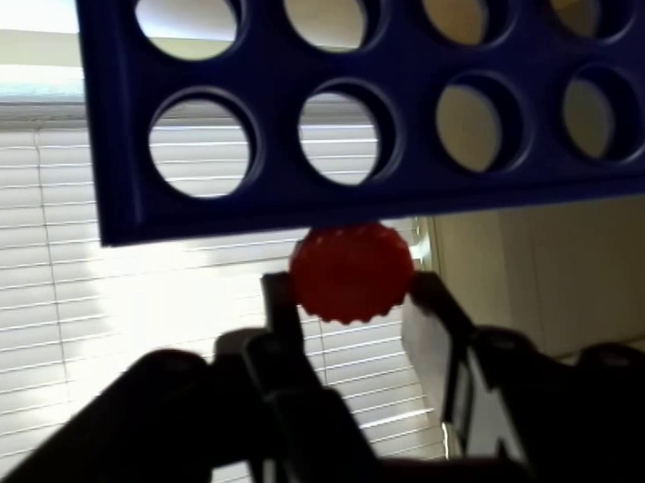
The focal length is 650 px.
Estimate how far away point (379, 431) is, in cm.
85.1
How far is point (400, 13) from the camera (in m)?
0.17
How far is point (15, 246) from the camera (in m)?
0.69
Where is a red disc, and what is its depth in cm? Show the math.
Location: (351, 260)
Endpoints: (291, 280), (412, 267)
Size in pixels = sqrt((412 - 291)^2 + (280 - 267)^2) = 122 px
Physical size: about 3.0 cm
Distance from the camera = focal length * physical size / size in pixels = 650 * 3.0 / 122 = 16.0 cm
